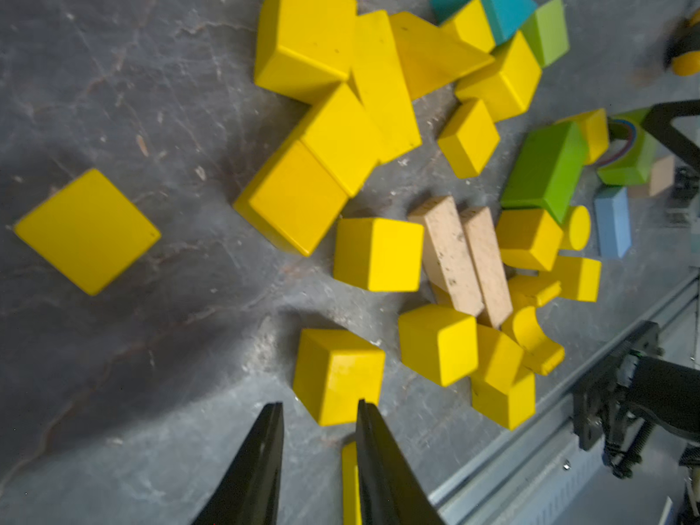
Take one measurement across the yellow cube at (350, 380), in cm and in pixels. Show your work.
True size ≈ 3.9 cm
Endpoints: (295, 372), (381, 385)
Apparent size = √((381 − 295)² + (385 − 372)²) = 87 px
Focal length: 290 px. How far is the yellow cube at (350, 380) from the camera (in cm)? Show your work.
Distance = focal length × true size / apparent size = 290 × 3.9 / 87 = 13.0 cm
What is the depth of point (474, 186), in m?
0.197
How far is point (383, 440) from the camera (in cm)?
7.5
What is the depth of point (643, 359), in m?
0.313
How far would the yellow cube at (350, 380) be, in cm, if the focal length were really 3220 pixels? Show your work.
Distance = focal length × true size / apparent size = 3220 × 3.9 / 87 = 144.3 cm
